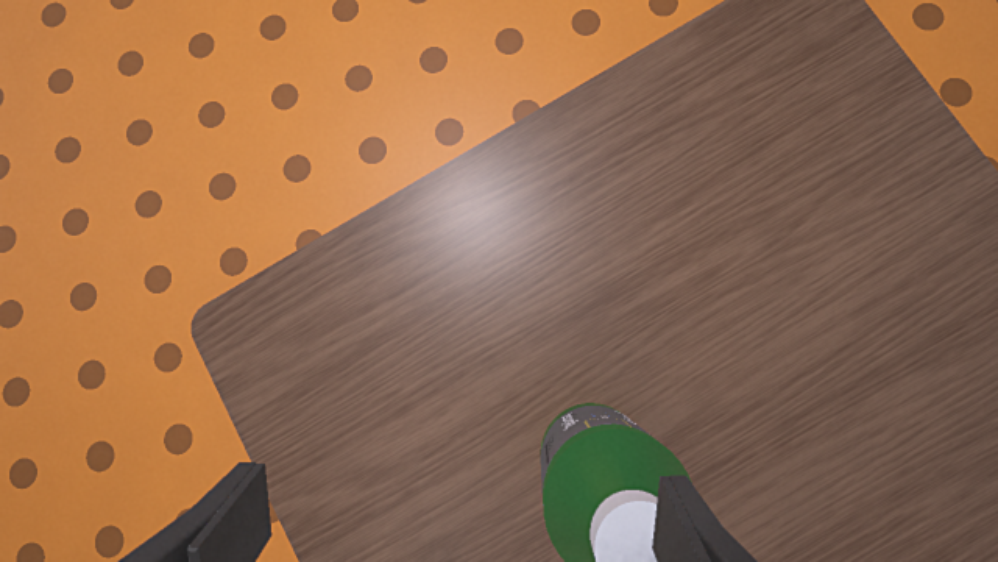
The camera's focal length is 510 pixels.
Lateral offset, tool tip to the bottle at (602, 484) (cm)?
Answer: 4.7 centimetres to the right, more or less.
Q: fingertip offset to the point at (686, 197) in gripper frame (cm)?
Answer: The move is 12.3 centimetres to the right, 6.5 centimetres up and 20.8 centimetres forward.
Which would be closer to the fingertips, the point at (504, 480) or the point at (44, 230)?
Answer: My pick is the point at (504, 480).
Camera-to-bottle at (602, 484) range (cm)?
Answer: That's 18.7 centimetres.
